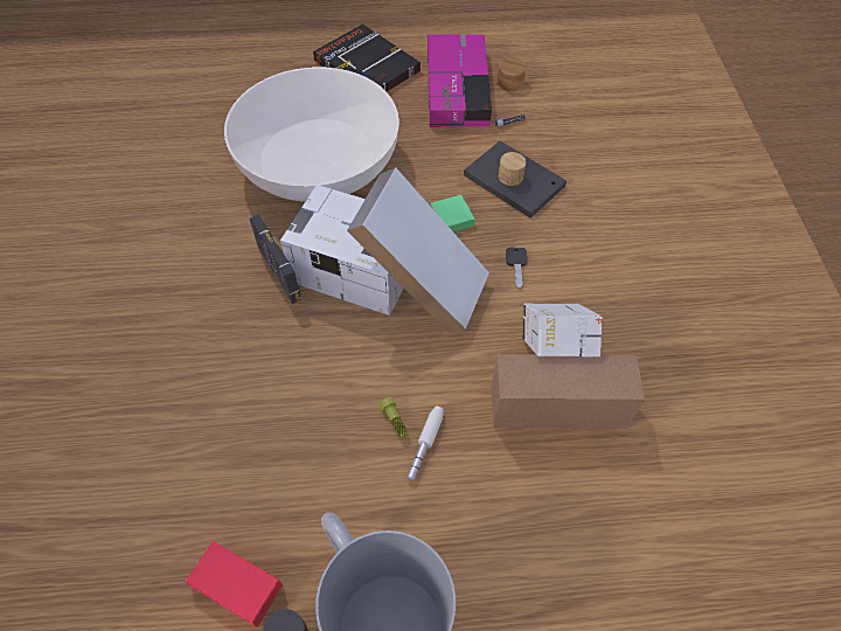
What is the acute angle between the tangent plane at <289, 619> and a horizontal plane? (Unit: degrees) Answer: 0 deg
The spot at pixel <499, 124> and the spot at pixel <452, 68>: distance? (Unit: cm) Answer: 9 centimetres
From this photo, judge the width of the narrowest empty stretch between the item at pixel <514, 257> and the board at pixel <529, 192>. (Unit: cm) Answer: 4 centimetres
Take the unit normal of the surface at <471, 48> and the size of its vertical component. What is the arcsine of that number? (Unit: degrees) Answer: 90 deg
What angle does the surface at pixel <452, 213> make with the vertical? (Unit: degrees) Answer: 90 deg
